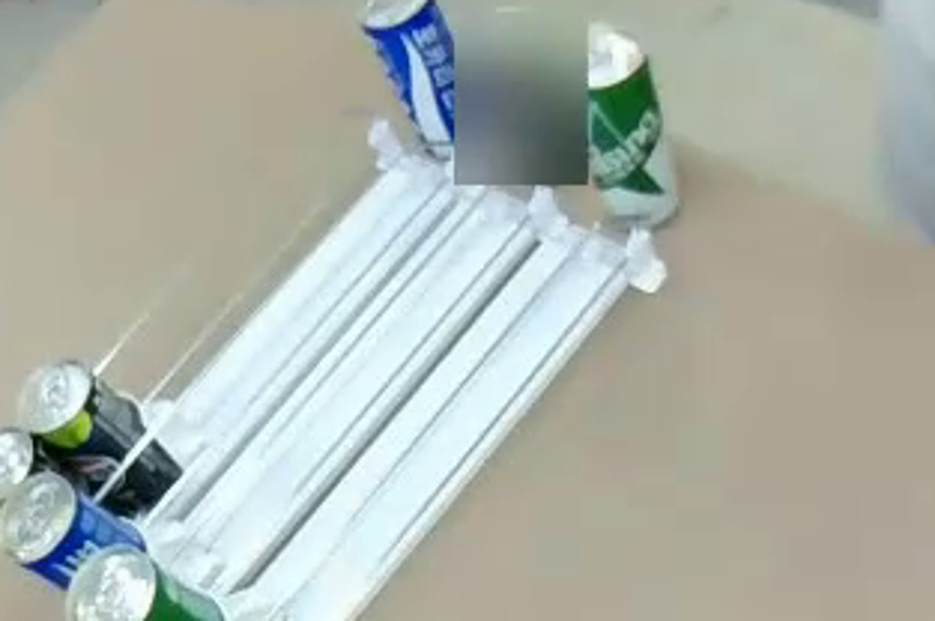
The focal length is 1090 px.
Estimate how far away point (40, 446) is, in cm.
62.6
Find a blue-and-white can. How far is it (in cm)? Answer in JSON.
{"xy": [52, 526], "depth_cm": 55.2}
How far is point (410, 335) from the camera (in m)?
0.688
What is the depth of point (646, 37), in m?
1.938
